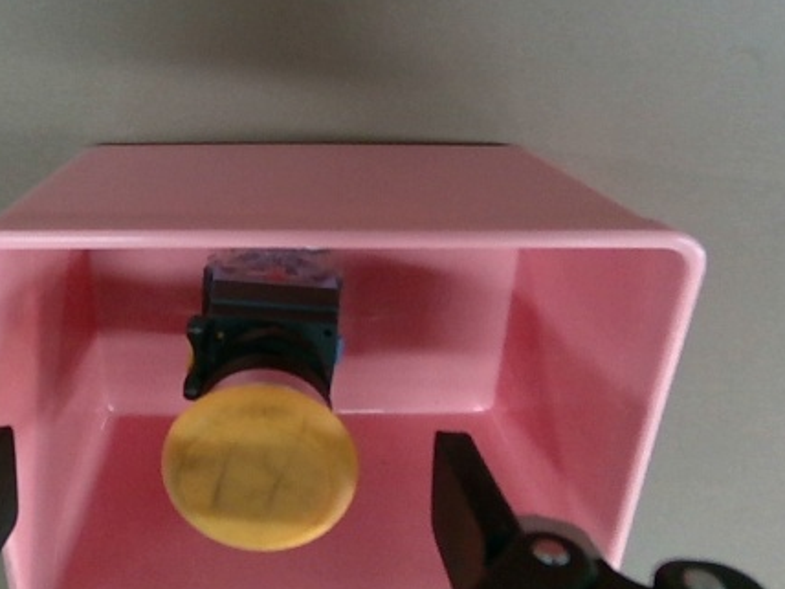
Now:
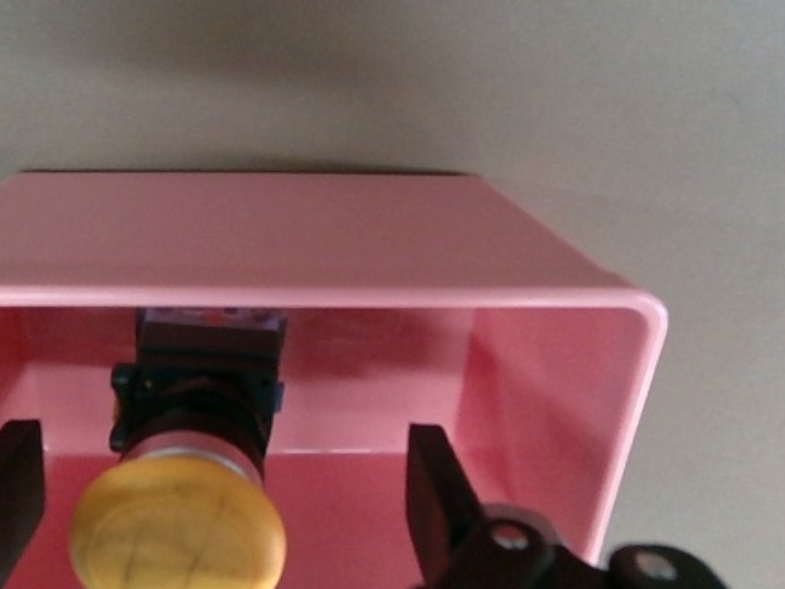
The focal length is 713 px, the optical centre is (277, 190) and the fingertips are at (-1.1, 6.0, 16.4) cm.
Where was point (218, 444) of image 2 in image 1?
[292, 379]
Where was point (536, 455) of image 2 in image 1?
[575, 410]
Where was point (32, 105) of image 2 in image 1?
[97, 84]
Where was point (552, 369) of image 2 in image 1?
[592, 319]
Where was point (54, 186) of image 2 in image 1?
[124, 155]
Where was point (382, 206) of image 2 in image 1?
[427, 169]
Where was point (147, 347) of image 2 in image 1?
[217, 301]
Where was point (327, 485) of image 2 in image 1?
[379, 442]
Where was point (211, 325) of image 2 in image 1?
[274, 283]
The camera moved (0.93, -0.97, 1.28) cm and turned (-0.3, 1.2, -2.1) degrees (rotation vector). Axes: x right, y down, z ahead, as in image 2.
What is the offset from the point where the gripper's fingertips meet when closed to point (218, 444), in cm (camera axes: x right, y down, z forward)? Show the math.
Match in image 1: (292, 379)
Lens distortion: small
Without the rotation = (292, 379) rotated by (0.3, -1.2, 2.1) degrees = (270, 375)
Shift in y = 375 - 444 = -69 px
Pixels from centre = 375 - 190 = 185 px
Depth = (focal length * move down - pixels from centre * move ahead) / shift = (713 * (-0.97) - 185 * 1.28) / (-69) = (-691.61 - 236.8) / (-69) = -928.41 / (-69) = 13.5 cm
Right of the camera = (x - centre x) * depth / focal length = (218 - 277) * 13.5 / 713 = -1.1 cm
Down from the camera = (y - centre y) * depth / focal length = (444 - 190) * 13.5 / 713 = 4.8 cm
Offset = (right, down, depth) - fingertips = (-1.1, 4.8, 13.5) - (-1.1, 6.0, 16.4) = (0.0, -1.2, -2.9) cm
Would the fingertips close on that exact spot? maybe
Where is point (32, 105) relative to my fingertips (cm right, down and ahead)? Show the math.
Match in image 1: (97, 84)
Lens distortion: small
Without the rotation = (97, 84) rotated by (0.3, -1.2, 2.1) degrees = (85, 73)
Shift in x = 85 - 32 = 53 px
Pixels from centre = 85 - 277 = -192 px
Depth = (focal length * move right - pixels from centre * move ahead) / shift = (713 * 0.93 - (-192) * 1.28) / 53 = (663.09 - (-245.76)) / 53 = 908.85 / 53 = 17.1 cm
Right of the camera = (x - centre x) * depth / focal length = (32 - 277) * 17.1 / 713 = -5.9 cm
Down from the camera = (y - centre y) * depth / focal length = (105 - 190) * 17.1 / 713 = -2.0 cm
Offset = (right, down, depth) - fingertips = (-5.9, -2.0, 17.1) - (-1.1, 6.0, 16.4) = (-4.8, -8.0, 0.7) cm
Would the fingertips close on that exact spot? no
